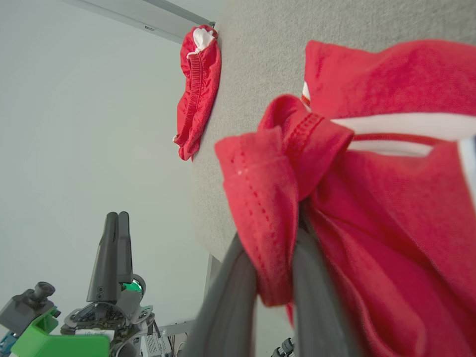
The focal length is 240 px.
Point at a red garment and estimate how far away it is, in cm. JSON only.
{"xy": [201, 61], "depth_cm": 40.7}
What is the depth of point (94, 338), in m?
0.207
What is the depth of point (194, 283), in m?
0.931
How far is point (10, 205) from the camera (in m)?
0.716
